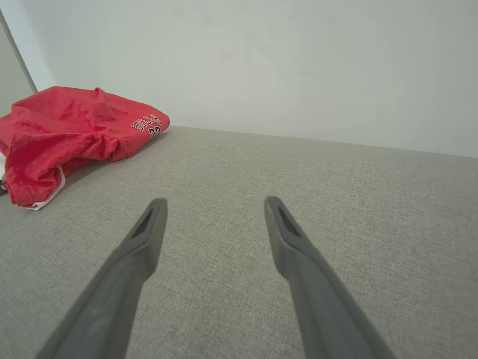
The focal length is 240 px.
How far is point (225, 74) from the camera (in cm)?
58.0
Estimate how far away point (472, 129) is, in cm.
40.7
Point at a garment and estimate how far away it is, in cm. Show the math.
Location: (64, 135)
Edges: (26, 98), (70, 173)
Size in pixels = sqrt((70 - 26)^2 + (173 - 98)^2) = 87 px
Real size ≈ 12.3 cm
Distance = focal length * real size / size in pixels = 240 * 12.3 / 87 = 33.9 cm
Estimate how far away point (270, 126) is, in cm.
59.4
